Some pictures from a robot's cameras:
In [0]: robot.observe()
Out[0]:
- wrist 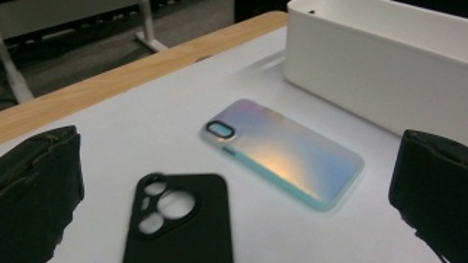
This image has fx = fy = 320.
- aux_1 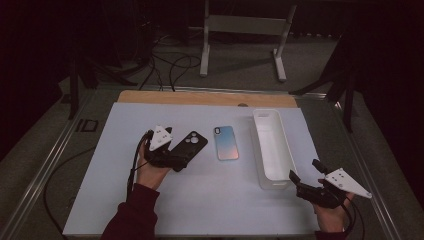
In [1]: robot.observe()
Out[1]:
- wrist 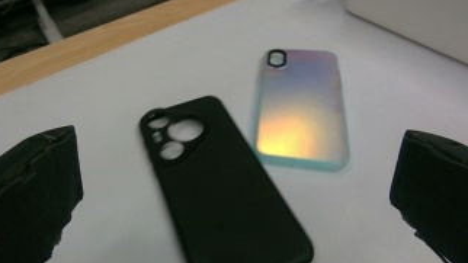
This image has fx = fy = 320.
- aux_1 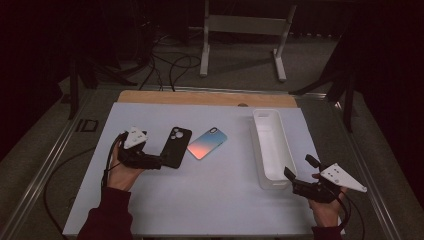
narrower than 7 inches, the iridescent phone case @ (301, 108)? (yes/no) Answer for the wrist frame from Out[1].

Yes.

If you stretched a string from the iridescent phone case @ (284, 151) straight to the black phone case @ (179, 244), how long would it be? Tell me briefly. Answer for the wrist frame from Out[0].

About 5.3 inches.

